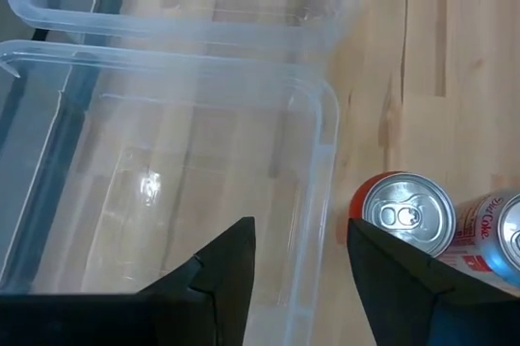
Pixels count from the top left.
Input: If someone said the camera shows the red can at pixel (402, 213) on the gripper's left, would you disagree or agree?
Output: disagree
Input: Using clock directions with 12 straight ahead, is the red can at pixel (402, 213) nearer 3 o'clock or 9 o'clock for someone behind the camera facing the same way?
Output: 3 o'clock
